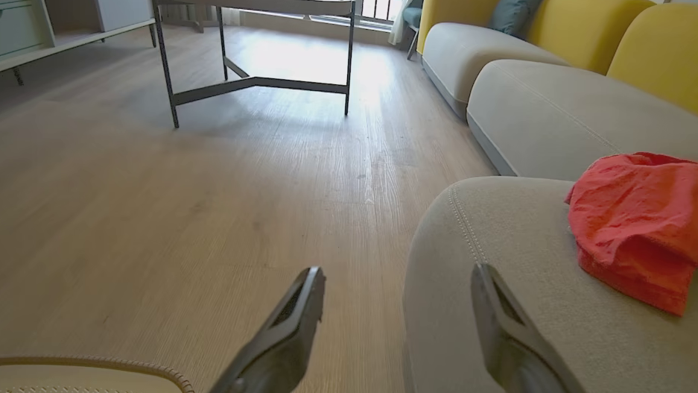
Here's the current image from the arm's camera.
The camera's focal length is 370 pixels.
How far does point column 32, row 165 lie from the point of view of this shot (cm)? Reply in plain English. I'd estimate 112.4 centimeters.
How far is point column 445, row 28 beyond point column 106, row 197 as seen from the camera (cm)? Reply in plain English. It's 111.7 centimeters farther away.
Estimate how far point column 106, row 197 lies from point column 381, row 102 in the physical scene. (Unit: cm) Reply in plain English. Just about 123.7 centimeters.
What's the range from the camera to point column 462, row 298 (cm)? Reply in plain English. About 34.5 centimeters from the camera.
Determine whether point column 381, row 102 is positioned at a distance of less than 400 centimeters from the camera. Yes
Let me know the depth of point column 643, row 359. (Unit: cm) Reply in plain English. Close to 23.2 centimeters.
